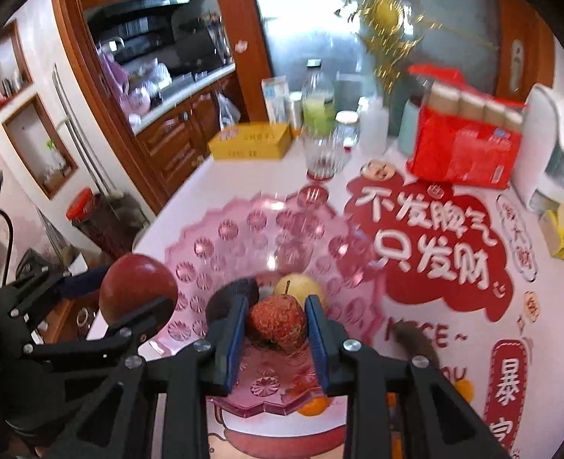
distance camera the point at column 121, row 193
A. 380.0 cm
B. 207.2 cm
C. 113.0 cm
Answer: C
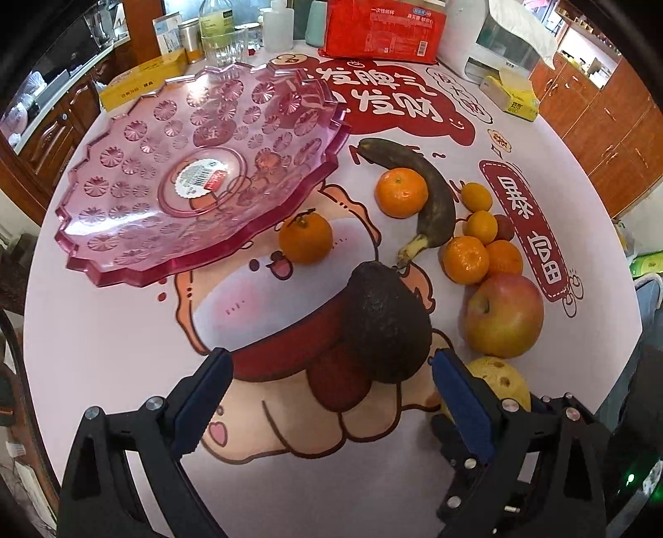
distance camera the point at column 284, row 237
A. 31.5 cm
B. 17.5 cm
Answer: B
